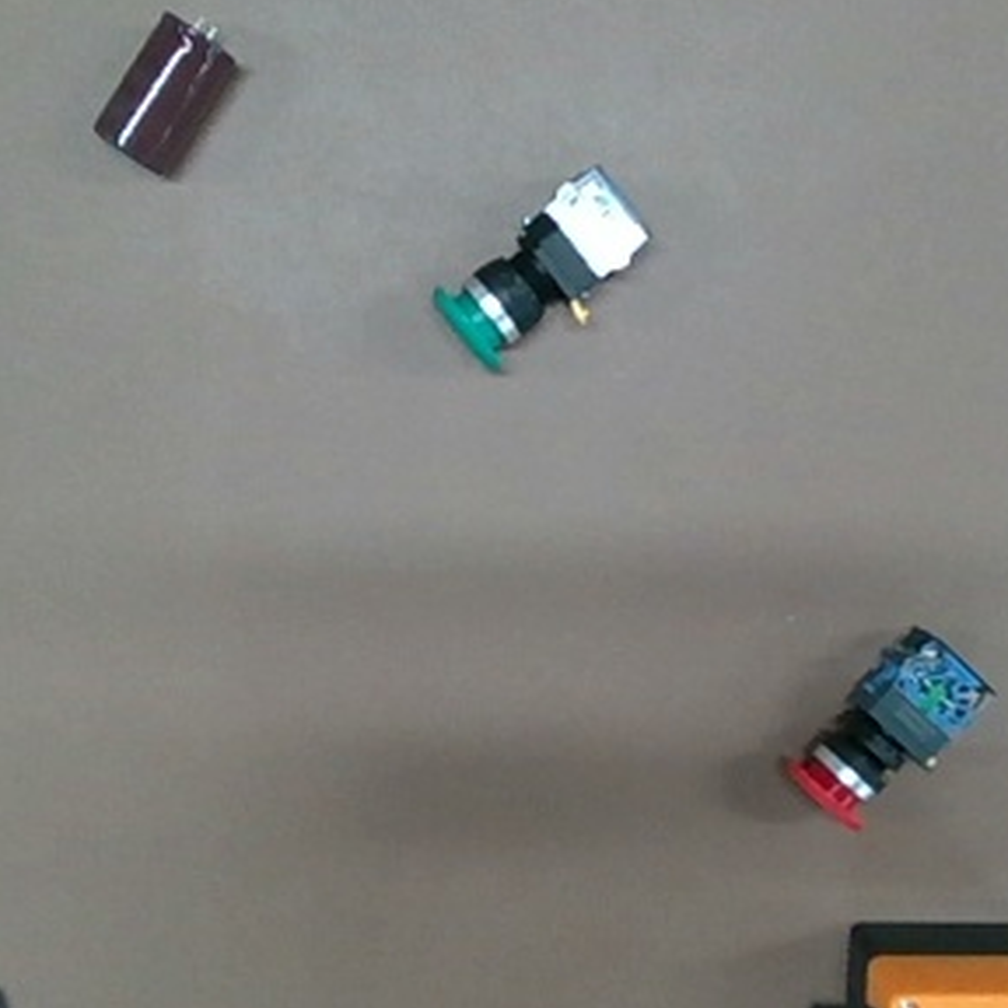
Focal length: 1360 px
In a horizontally mirrored copy of this shot, the red cap near x=806, y=775 sits on which side of the brown capacitor, right or left? left
If this photo were mirrored left-to-right, would the red cap near x=806, y=775 appear on the right or left of the brown capacitor? left
If your eyes travel up the frame, which of the brown capacitor or the red cap near x=806, y=775 is the final one they meet? the brown capacitor
Suppose the wrist-camera picture is spun 180 degrees. Of the brown capacitor or the red cap near x=806, y=775, which ends up closer to the image's top? the red cap
